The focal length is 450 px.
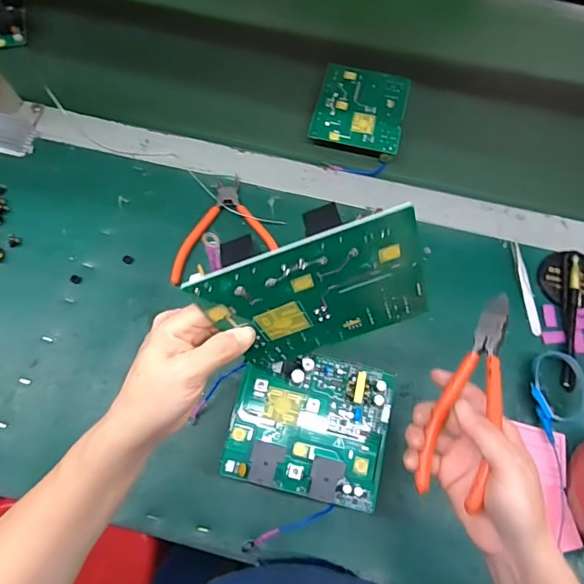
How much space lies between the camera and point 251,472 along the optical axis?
368mm

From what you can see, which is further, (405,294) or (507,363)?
(507,363)

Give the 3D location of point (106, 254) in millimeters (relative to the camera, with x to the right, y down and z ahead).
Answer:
(-214, -44, 531)

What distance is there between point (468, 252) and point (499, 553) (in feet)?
1.09

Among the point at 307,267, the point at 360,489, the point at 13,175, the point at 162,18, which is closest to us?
the point at 307,267

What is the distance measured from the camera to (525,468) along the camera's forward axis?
27.3cm

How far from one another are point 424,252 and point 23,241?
46.9 cm

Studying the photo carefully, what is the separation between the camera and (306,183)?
563 millimetres

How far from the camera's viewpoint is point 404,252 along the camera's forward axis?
0.26 m

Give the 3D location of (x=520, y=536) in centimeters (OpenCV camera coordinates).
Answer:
(13.6, 14.5, 26.9)

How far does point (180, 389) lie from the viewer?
0.866 ft

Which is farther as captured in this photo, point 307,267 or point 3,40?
point 3,40

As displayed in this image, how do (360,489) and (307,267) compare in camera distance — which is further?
(360,489)

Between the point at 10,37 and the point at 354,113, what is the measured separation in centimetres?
49.4

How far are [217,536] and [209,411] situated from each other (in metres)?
0.12

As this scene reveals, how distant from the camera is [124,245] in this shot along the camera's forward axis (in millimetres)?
534

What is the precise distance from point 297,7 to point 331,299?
0.74m

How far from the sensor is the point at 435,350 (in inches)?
19.57

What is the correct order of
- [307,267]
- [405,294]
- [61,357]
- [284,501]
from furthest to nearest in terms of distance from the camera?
[61,357], [284,501], [405,294], [307,267]

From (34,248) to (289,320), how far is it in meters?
0.39

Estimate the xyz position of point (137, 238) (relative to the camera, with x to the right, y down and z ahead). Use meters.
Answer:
(-0.181, -0.063, 0.537)

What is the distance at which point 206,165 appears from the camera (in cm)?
56.7

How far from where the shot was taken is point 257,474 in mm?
367
